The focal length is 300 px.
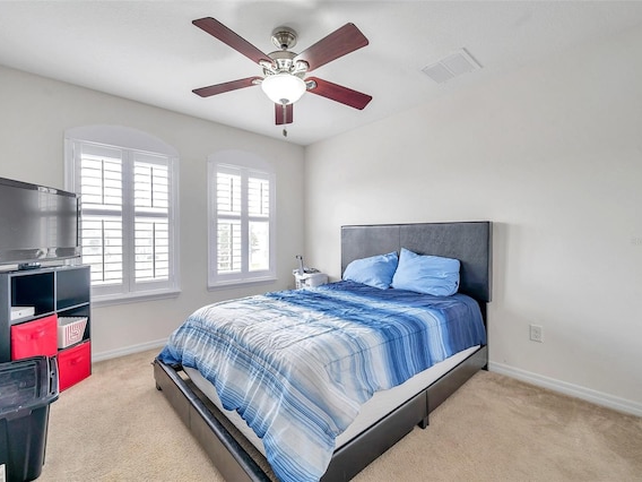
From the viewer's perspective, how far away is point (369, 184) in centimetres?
394

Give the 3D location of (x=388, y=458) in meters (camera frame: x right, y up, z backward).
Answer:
(0.37, -1.22, -1.70)

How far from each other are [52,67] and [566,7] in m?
3.91

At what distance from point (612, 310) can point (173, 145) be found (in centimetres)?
433

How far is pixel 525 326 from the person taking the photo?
270 cm

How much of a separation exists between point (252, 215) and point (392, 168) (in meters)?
1.98

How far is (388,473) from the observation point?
160 cm

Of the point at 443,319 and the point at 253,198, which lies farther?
the point at 253,198

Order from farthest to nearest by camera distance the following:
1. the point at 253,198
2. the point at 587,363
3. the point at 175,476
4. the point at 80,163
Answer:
1. the point at 253,198
2. the point at 80,163
3. the point at 587,363
4. the point at 175,476

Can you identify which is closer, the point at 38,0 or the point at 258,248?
the point at 38,0

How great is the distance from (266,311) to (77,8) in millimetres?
2333

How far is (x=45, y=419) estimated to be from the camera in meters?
1.45

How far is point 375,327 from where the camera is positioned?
1.85m

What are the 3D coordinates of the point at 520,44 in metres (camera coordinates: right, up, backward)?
(1.50, 1.48, -2.34)

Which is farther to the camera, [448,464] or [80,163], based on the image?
[80,163]

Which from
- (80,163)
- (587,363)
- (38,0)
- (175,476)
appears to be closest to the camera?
(175,476)

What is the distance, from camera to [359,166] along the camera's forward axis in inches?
159

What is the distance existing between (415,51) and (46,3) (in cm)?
253

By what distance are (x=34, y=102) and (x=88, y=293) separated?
70.4 inches

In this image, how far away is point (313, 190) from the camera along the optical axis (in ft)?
15.5

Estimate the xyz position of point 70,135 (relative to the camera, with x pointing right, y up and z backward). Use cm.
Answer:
(-239, 101, -277)

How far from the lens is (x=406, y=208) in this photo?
3.54 meters

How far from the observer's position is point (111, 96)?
3.02 metres
